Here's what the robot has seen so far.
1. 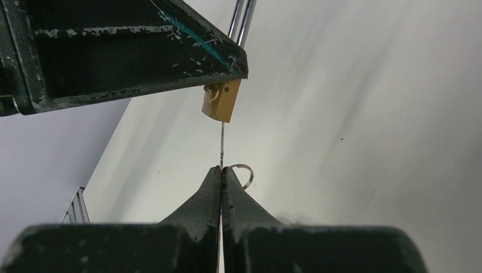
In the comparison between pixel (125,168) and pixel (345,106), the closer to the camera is pixel (345,106).
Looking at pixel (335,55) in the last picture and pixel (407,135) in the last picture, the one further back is pixel (335,55) in the last picture.
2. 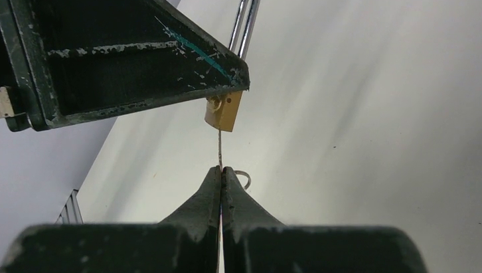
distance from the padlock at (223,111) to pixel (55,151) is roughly 670 mm
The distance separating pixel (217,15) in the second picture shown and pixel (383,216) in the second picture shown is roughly 437 mm.
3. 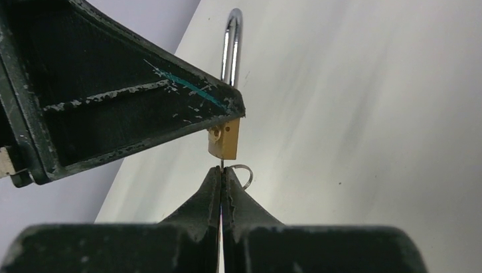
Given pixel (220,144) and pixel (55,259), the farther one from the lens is pixel (220,144).
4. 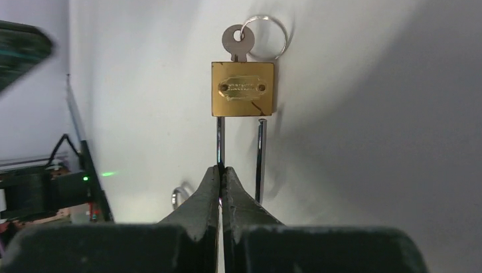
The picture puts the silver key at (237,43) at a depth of 135 mm.
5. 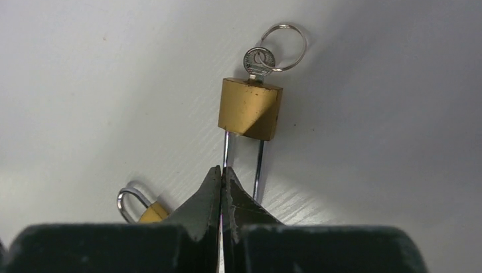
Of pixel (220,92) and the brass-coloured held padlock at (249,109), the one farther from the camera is pixel (220,92).
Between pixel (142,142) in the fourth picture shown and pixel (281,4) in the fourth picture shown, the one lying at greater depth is pixel (142,142) in the fourth picture shown.
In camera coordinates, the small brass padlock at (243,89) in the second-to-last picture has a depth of 136 mm.
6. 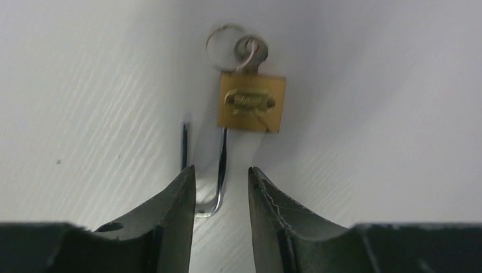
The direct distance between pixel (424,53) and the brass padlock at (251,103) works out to 85 mm.
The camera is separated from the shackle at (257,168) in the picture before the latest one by 156 mm.
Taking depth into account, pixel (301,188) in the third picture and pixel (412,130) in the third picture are 111 mm apart.
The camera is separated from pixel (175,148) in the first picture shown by 451 mm.
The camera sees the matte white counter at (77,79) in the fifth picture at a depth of 208 mm.
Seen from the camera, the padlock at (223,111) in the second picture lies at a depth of 136 mm.
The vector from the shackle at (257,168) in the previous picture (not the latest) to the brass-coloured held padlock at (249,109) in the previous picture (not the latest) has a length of 39 mm.
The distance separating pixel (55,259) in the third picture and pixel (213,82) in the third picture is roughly 103 mm.
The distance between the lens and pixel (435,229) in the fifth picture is 127 mm.
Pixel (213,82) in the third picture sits 126 mm from the camera.
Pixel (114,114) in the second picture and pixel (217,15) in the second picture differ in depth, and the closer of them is pixel (114,114) in the second picture.
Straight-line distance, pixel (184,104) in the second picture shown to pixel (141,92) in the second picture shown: 379 mm.
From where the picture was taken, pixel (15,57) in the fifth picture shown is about 237 mm away.
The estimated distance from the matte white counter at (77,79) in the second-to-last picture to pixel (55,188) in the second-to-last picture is 114 mm.
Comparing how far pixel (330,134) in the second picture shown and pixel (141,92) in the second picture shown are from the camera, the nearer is pixel (141,92) in the second picture shown.
